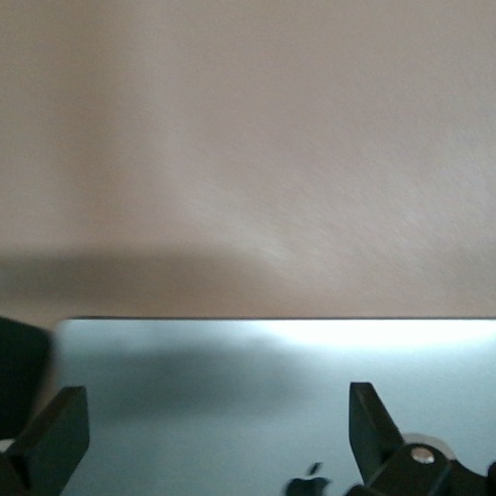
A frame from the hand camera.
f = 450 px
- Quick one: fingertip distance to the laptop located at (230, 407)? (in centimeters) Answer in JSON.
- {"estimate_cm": 12.1}
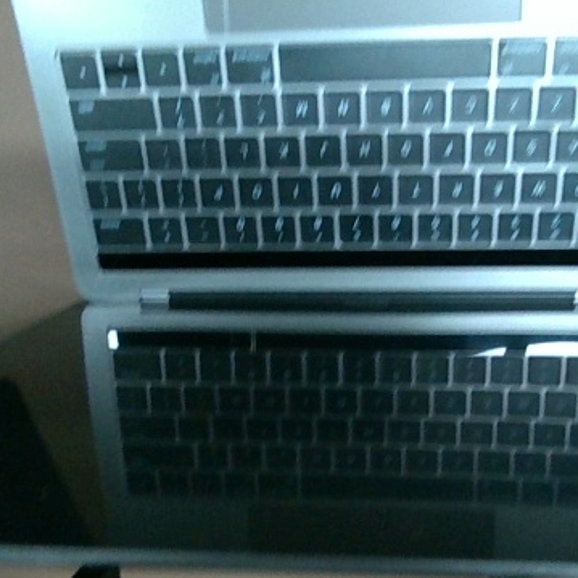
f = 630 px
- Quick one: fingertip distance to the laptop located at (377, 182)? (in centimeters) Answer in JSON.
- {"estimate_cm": 18.4}
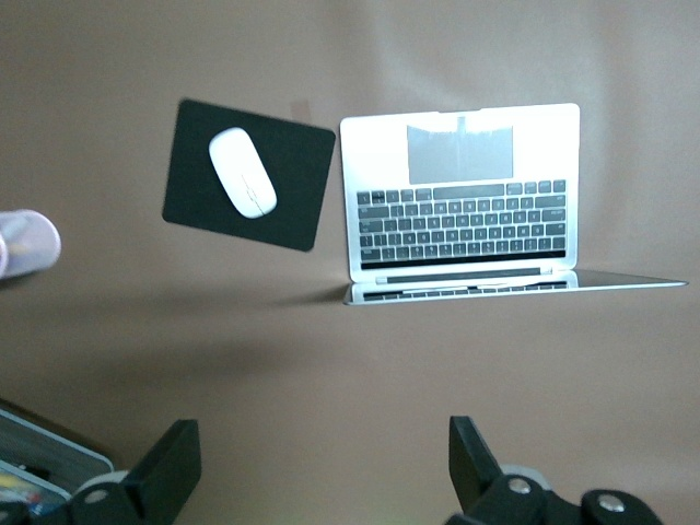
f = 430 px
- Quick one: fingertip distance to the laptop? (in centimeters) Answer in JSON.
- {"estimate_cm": 44.1}
